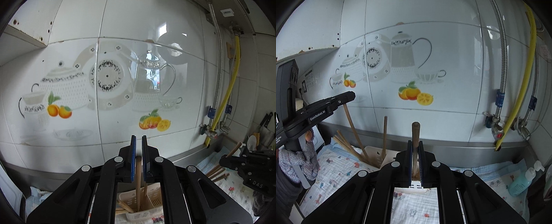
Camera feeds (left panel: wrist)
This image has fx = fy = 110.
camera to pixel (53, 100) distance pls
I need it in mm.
roughly 175 mm
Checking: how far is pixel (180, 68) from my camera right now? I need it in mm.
roughly 262 mm
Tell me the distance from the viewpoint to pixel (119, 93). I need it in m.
roughly 0.226 m
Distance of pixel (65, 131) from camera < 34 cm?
yes
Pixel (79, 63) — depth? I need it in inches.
roughly 6.9 in
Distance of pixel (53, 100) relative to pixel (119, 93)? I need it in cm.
roughly 15.3 cm
